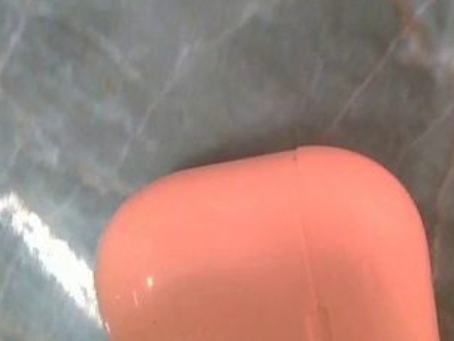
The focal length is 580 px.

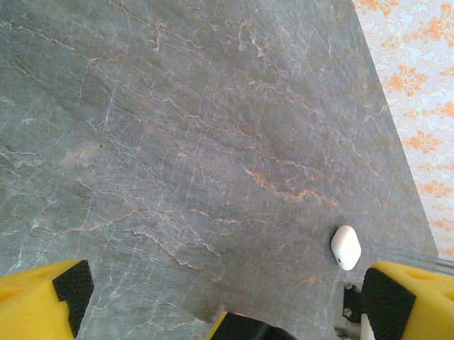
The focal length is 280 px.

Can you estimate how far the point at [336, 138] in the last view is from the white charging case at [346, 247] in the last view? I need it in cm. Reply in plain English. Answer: I'd say 14.7 centimeters.
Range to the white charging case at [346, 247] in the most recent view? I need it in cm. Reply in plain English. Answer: It's 36.5 centimeters away.
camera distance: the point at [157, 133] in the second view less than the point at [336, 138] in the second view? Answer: yep
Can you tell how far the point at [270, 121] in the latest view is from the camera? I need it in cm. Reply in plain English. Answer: That's 28.7 centimeters.
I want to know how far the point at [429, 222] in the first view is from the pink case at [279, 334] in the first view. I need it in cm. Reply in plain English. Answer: About 3.1 centimeters, straight-line.
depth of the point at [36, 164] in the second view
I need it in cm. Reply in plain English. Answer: Maybe 15.7 centimeters.
